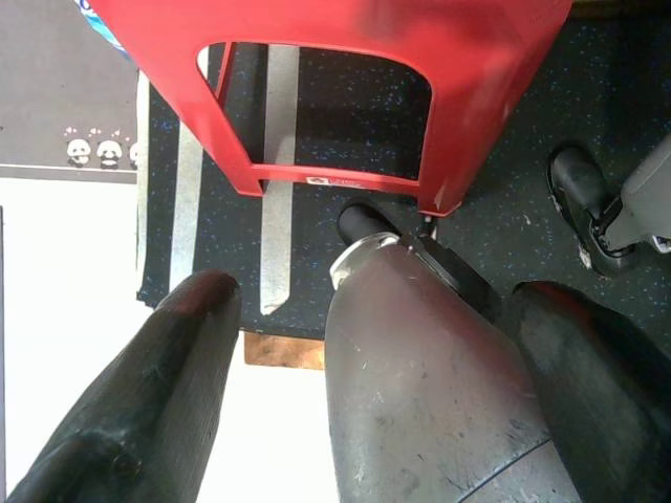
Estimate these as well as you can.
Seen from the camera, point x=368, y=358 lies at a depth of 14 centimetres.
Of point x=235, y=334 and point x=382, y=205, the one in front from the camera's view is point x=235, y=334.
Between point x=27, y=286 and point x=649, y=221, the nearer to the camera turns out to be point x=649, y=221.
